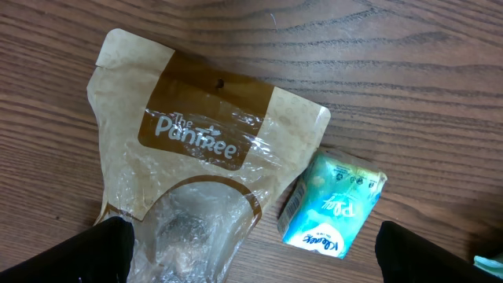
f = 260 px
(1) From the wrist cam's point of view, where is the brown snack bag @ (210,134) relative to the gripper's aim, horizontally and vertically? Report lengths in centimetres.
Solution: left by 2.7, up by 0.4
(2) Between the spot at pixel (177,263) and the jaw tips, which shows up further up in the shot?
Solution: the jaw tips
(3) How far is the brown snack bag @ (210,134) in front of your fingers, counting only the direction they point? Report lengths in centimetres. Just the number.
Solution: 8.0
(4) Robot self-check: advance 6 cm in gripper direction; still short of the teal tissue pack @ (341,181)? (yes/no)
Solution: yes
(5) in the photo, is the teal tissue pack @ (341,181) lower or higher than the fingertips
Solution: higher
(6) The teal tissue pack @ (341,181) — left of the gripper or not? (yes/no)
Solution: no
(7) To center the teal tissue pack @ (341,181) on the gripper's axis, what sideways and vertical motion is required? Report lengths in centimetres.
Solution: right by 6.0, down by 2.7
